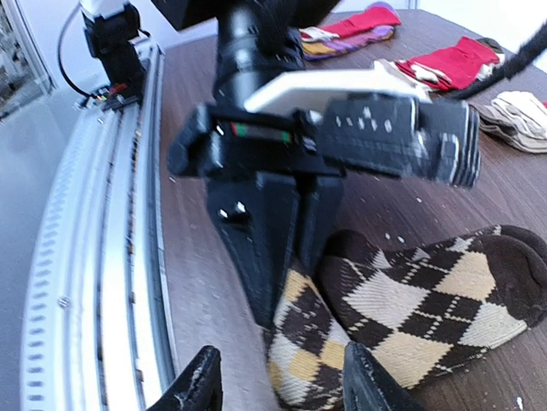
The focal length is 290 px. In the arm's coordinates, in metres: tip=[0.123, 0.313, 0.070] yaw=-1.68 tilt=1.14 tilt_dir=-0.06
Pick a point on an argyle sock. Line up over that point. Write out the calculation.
Argyle sock: at (430, 307)
Going straight down, the gripper lands at: (289, 371)
Error right in the image ≈ 0.080 m
Error up in the image ≈ 0.030 m
Image right, in the arm's axes = (cos(yaw), sin(yaw)) = (cos(-1.68), sin(-1.68)) = (-0.109, -0.994)
Image up, in the arm's axes = (-sin(yaw), cos(yaw)) = (0.994, -0.109)
Move = error right × image right + error up × image up = 0.080 × (-0.109, -0.994) + 0.030 × (0.994, -0.109) = (0.021, -0.083) m
New position = tip + move = (0.123, 0.313) + (0.021, -0.083) = (0.144, 0.230) m
Length of the move = √(0.021² + (-0.083)²) = 0.086 m
Lined up before moving (within 0.02 m)? 0.086 ≥ 0.02, so no
